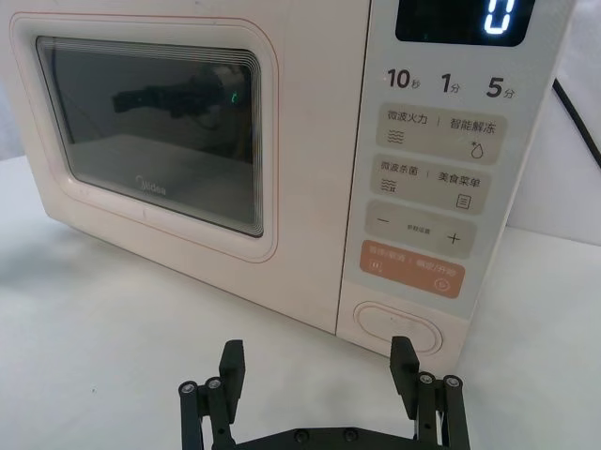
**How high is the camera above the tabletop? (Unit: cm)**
The camera is 21.2 cm above the tabletop.

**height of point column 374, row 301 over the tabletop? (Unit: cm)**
Point column 374, row 301 is 5.8 cm above the tabletop.

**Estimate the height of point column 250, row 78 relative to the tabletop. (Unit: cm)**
Point column 250, row 78 is 18.4 cm above the tabletop.

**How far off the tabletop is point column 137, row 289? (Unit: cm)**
Measured up from the tabletop, point column 137, row 289 is at 0.0 cm.

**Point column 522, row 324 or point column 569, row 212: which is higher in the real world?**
Of point column 522, row 324 and point column 569, row 212, point column 569, row 212 is higher.

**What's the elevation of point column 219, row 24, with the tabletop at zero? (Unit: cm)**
Measured up from the tabletop, point column 219, row 24 is at 21.3 cm.

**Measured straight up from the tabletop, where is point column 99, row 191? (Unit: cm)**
Relative to the tabletop, the height of point column 99, row 191 is 7.2 cm.

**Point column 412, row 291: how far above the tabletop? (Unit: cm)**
Point column 412, row 291 is 7.4 cm above the tabletop.

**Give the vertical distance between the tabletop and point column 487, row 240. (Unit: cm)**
Point column 487, row 240 is 11.9 cm above the tabletop.

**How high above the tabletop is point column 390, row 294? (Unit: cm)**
Measured up from the tabletop, point column 390, row 294 is at 6.8 cm.

